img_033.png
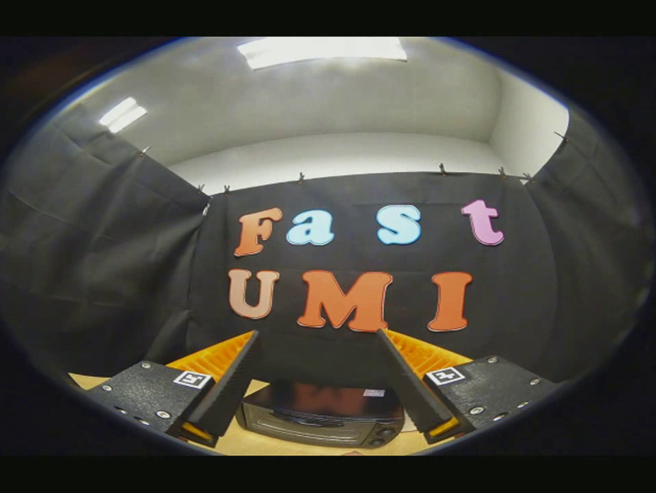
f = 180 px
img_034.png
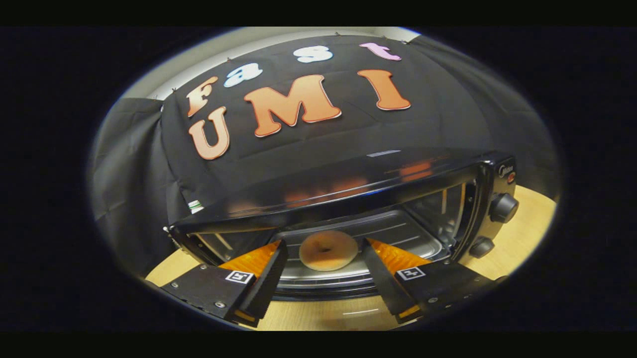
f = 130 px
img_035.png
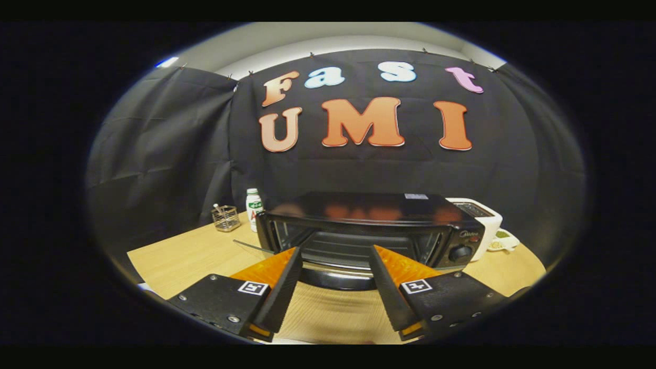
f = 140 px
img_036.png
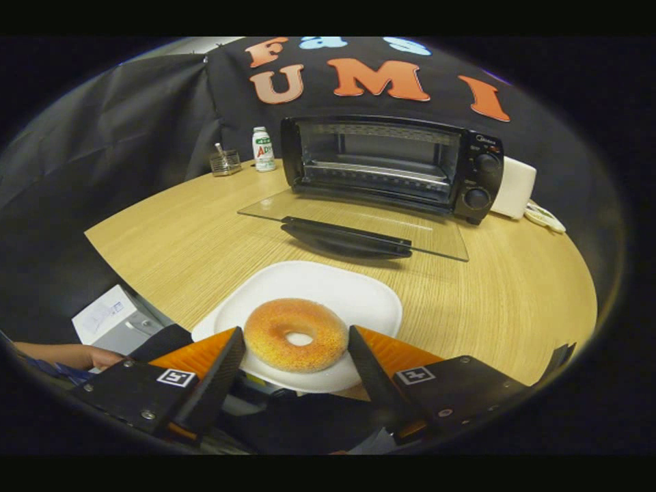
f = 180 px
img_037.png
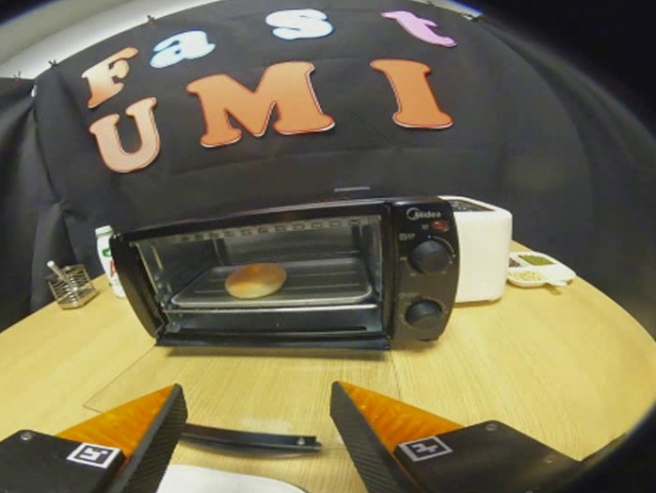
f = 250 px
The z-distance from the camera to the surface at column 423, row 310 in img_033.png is 28 inches.
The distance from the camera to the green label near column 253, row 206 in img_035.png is 17 inches.
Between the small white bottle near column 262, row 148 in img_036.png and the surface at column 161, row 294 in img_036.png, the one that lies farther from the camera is the small white bottle near column 262, row 148 in img_036.png.
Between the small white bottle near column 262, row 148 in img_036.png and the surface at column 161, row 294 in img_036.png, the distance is 21 inches.
